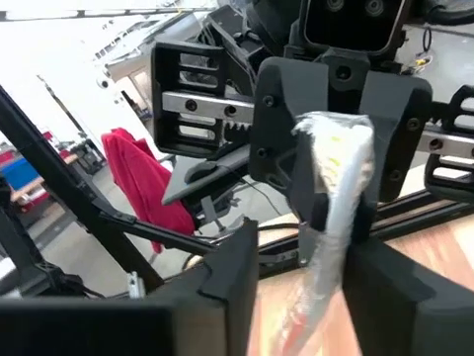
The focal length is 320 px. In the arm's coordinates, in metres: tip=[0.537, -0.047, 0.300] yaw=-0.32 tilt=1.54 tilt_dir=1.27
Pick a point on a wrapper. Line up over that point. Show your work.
Wrapper: at (330, 247)
Going straight down, the gripper lands: below the image
Gap right in the image: about 0.009 m
Gap up in the image: about -0.016 m (measured in the arm's xy plane; from this camera angle, the point appears above the landing spot)
Image right, in the arm's axes = (cos(yaw), sin(yaw)) = (cos(-0.32), sin(-0.32)) = (0.949, -0.315)
Image up, in the arm's axes = (-sin(yaw), cos(yaw)) = (0.315, 0.949)
Move = gap right * image right + gap up * image up = 0.009 * (0.949, -0.315) + (-0.016) * (0.315, 0.949) = (0.004, -0.018) m
Target = tip + move = (0.537, -0.047) + (0.004, -0.018) = (0.541, -0.065) m
Length of the move = sqrt(0.004^2 + (-0.018)^2) = 0.018 m
Lined up before moving (within 0.02 m)? 0.018 < 0.02, so yes
